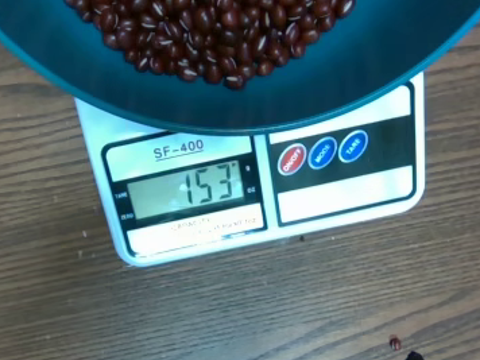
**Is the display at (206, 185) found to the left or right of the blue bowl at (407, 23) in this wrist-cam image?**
left

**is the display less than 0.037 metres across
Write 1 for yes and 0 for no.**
1

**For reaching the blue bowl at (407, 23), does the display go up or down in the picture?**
up

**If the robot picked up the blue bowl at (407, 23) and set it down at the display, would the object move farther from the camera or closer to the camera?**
farther

